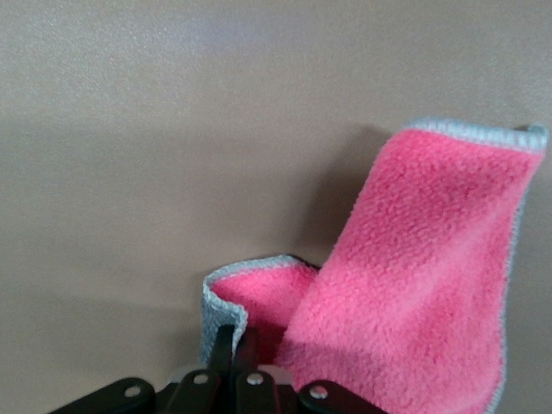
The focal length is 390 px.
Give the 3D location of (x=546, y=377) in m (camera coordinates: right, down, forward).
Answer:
(0.119, 0.075, 0.171)

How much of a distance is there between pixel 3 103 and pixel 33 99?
0.01 meters

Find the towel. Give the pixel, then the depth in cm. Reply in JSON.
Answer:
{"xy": [413, 278], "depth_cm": 13.0}

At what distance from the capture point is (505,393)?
17.3cm

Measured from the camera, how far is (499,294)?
0.498 feet

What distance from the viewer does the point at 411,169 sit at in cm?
12.8

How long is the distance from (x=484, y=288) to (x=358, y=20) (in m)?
0.11

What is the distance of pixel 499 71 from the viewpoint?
147 mm

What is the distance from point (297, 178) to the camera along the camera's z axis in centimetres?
15.5

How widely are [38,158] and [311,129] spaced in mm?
111

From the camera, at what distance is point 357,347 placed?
0.442 feet

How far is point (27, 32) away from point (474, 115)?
0.17 metres

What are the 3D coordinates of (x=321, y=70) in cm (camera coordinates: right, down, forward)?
(1.7, -5.2, 14.7)

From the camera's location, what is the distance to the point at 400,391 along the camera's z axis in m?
0.14

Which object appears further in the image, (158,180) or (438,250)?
(158,180)

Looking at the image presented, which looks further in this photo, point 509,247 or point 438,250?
point 509,247

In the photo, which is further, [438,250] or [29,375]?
[29,375]

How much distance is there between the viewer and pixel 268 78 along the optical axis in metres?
0.15
